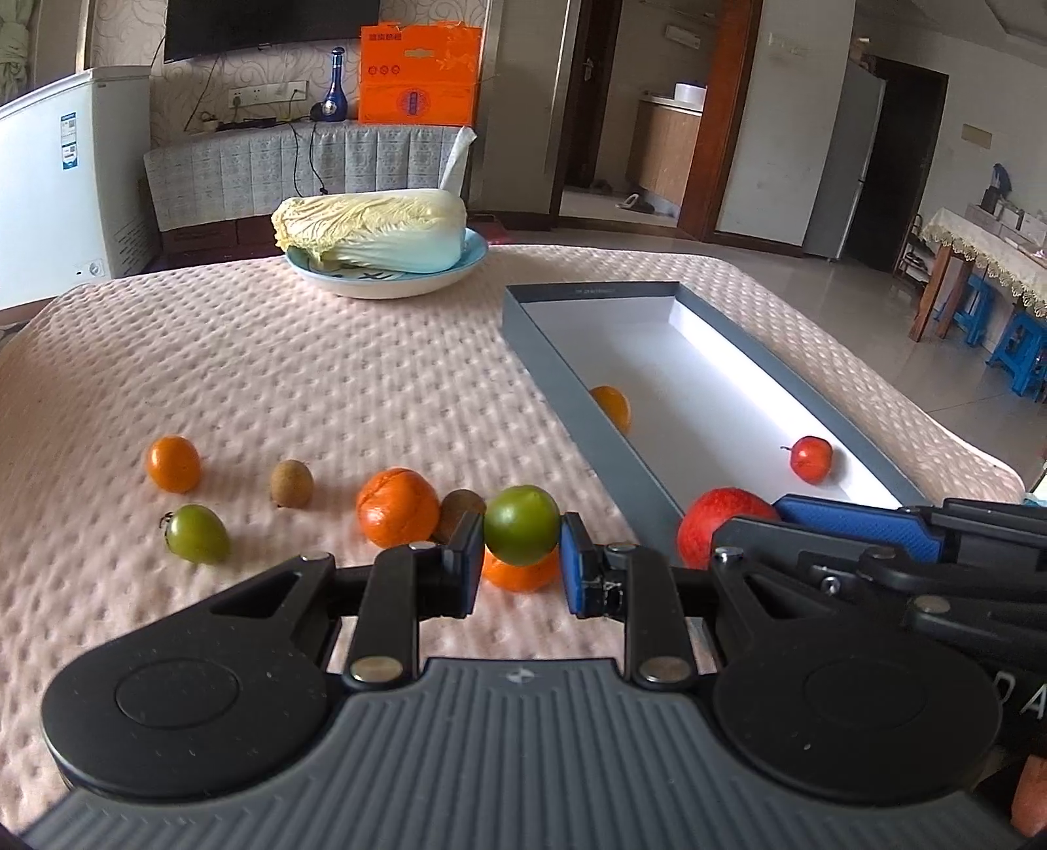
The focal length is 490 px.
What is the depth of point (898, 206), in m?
2.884
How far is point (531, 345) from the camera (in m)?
0.334
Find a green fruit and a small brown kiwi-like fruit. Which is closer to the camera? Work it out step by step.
Green fruit: pixel (521, 524), depth ≈ 14.4 cm
Small brown kiwi-like fruit: pixel (292, 479), depth ≈ 22.1 cm
Compare the depths: 14.4 < 22.1
Closer to the camera: green fruit
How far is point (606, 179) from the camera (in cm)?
334.9
